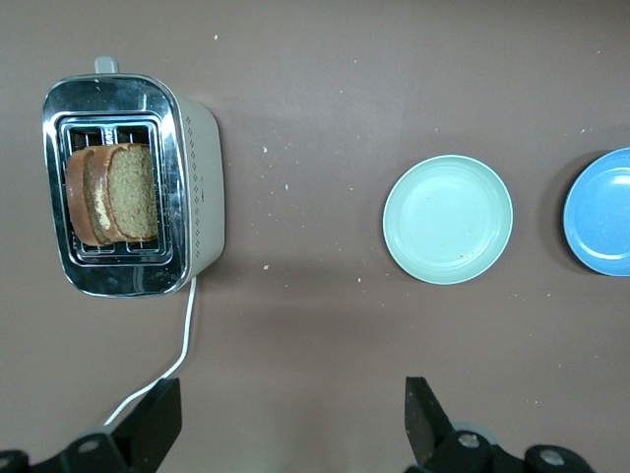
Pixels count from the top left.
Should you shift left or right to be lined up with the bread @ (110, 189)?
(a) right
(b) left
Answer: (b) left
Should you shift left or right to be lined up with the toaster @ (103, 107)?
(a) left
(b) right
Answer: (a) left
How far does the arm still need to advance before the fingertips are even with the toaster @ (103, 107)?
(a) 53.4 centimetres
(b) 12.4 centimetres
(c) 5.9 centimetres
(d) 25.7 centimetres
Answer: (d) 25.7 centimetres
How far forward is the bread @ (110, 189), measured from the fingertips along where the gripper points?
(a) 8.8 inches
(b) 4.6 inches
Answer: (a) 8.8 inches
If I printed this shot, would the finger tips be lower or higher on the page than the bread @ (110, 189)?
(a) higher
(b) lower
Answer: (b) lower
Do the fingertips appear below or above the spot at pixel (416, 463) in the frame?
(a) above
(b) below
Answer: (a) above
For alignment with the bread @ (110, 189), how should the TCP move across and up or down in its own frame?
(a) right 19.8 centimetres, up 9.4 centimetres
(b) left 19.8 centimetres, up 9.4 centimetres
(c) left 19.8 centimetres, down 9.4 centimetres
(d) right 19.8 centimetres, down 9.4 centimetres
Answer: (b) left 19.8 centimetres, up 9.4 centimetres
